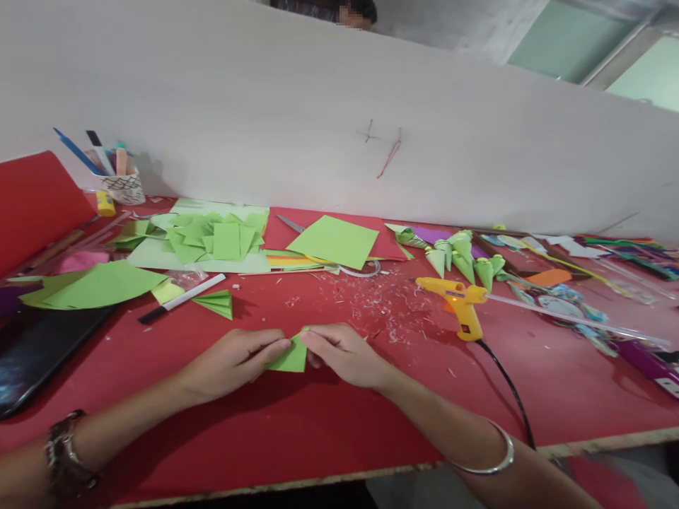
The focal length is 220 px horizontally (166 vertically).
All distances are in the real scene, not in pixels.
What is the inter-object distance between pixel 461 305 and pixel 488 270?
0.221 meters

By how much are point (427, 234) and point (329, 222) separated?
0.275 m

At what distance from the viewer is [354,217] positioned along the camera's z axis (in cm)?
59.7

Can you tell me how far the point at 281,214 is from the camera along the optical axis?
53.4cm

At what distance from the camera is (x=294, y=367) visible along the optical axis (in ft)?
0.683

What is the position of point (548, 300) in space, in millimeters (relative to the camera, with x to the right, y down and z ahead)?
(408, 120, 499)

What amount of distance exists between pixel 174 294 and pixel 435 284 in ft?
1.265

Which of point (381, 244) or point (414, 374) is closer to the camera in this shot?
point (414, 374)

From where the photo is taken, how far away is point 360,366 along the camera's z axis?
0.210 metres

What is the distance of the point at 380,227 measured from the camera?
587mm

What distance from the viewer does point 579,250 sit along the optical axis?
79.9 cm

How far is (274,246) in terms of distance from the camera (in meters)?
0.419

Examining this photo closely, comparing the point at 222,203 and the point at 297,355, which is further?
the point at 222,203

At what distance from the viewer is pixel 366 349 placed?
0.225m

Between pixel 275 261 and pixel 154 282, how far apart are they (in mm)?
178

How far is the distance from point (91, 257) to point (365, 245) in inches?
17.88

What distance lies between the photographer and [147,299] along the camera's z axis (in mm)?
267

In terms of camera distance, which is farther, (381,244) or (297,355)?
(381,244)

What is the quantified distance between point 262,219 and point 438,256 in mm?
402

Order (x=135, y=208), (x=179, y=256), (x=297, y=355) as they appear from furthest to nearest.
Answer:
(x=135, y=208), (x=179, y=256), (x=297, y=355)

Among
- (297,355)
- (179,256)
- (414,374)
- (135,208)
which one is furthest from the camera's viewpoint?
(135,208)

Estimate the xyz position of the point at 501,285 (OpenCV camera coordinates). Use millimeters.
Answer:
(336, 85, 518)

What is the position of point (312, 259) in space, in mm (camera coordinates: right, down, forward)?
(-51, 12, 408)
